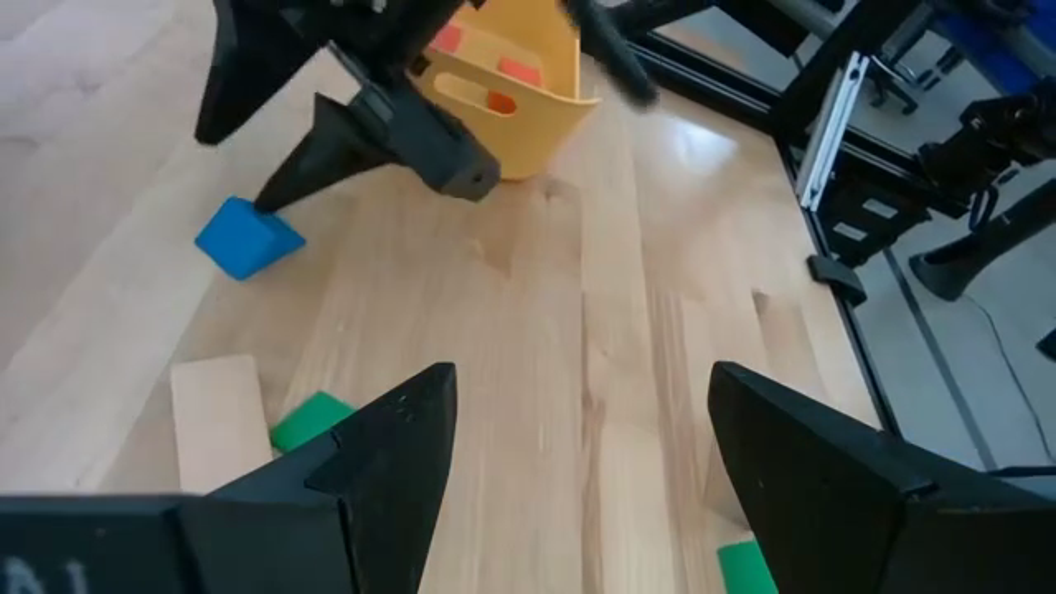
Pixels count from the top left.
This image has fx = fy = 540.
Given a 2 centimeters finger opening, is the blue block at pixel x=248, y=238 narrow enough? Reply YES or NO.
NO
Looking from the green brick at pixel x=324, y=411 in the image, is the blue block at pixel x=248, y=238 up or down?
up
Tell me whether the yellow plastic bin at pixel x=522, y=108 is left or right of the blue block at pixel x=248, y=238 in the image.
right
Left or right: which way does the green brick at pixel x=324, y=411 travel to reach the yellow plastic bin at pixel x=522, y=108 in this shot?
right
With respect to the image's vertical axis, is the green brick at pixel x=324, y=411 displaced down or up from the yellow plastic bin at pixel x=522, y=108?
down
